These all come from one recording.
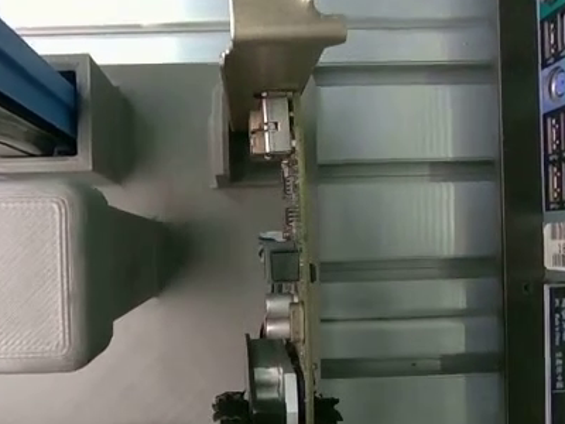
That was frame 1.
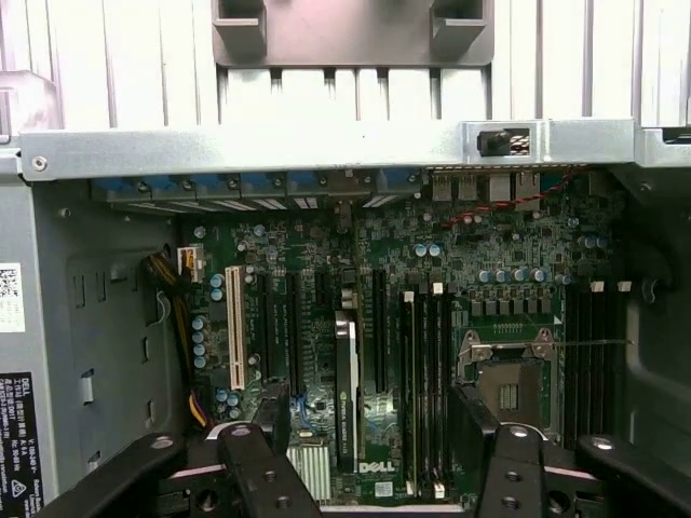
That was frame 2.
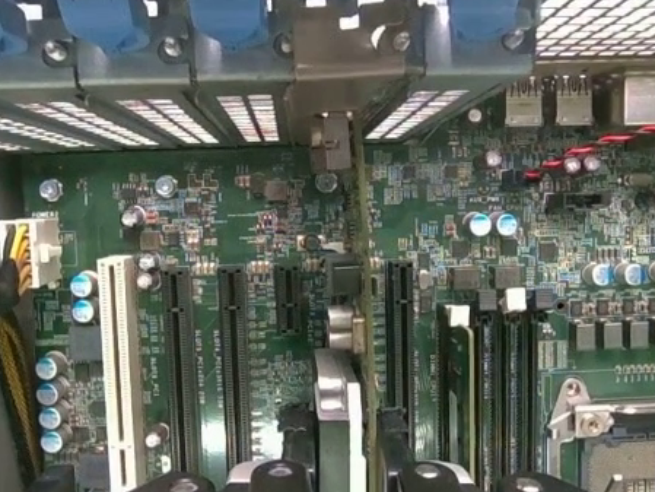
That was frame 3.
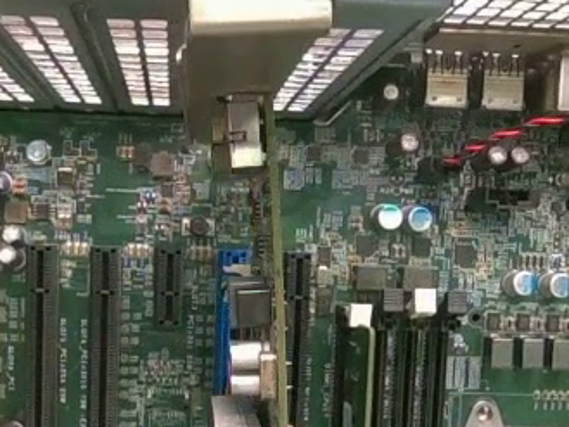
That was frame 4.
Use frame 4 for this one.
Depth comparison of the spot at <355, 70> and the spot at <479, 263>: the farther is the spot at <479, 263>.
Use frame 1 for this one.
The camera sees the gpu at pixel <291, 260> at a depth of 14.5 cm.
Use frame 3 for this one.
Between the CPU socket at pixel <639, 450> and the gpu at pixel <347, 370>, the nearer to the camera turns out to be the gpu.
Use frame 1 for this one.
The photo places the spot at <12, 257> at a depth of 7.7 cm.
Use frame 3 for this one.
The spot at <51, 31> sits 9.8 cm from the camera.
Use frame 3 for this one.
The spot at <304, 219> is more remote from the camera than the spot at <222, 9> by 12.4 cm.
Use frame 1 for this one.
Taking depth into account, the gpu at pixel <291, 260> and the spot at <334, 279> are 8.7 cm apart.
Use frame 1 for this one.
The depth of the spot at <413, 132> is 23.2 cm.
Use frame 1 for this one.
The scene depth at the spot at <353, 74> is 23.3 cm.
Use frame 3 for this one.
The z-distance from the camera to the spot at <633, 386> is 22.4 cm.
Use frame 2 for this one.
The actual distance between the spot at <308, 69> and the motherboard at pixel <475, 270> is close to 19.4 cm.
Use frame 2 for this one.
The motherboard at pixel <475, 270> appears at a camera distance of 31.1 cm.
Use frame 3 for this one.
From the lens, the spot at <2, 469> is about 19.8 cm away.
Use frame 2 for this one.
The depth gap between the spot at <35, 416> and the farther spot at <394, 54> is 15.6 cm.
